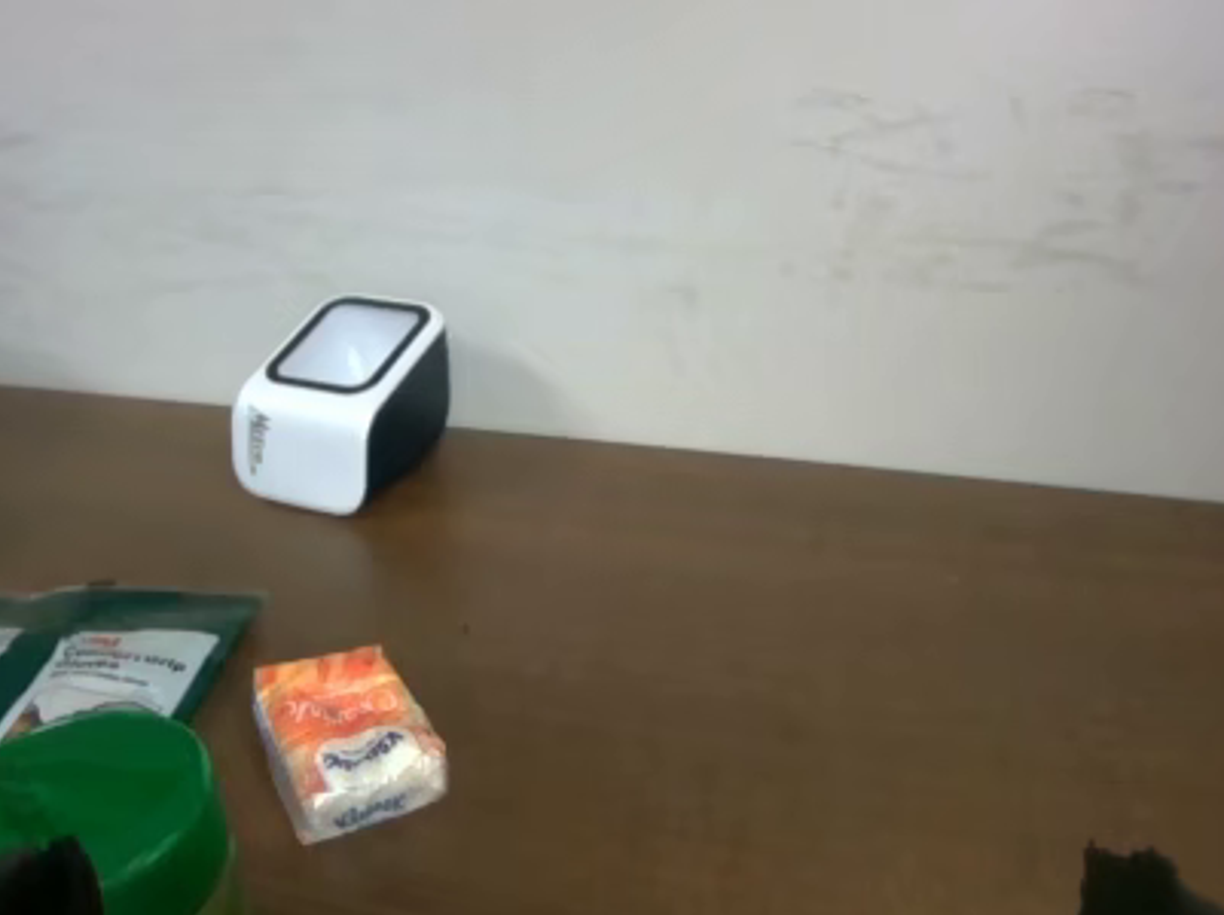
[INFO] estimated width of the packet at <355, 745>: 5.3 cm
